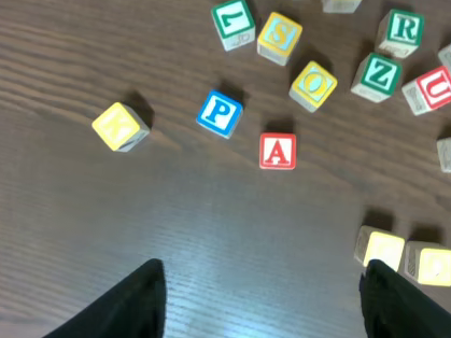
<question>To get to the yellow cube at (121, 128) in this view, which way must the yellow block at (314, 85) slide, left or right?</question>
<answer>left</answer>
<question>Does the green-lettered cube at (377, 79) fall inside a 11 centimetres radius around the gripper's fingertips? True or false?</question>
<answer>false</answer>
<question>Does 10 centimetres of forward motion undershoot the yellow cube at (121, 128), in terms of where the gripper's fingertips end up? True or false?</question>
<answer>true</answer>
